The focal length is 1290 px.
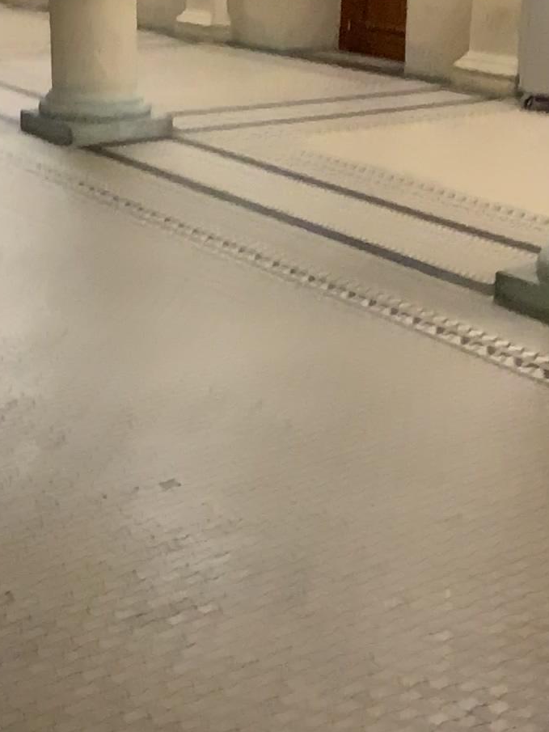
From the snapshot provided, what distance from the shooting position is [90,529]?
10.1 feet

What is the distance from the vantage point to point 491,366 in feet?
13.7

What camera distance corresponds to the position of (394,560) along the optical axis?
9.85 ft

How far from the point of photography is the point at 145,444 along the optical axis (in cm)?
353

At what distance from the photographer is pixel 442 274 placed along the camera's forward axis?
5.00 m

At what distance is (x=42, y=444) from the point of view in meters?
3.50

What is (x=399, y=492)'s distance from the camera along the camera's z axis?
3.32 meters
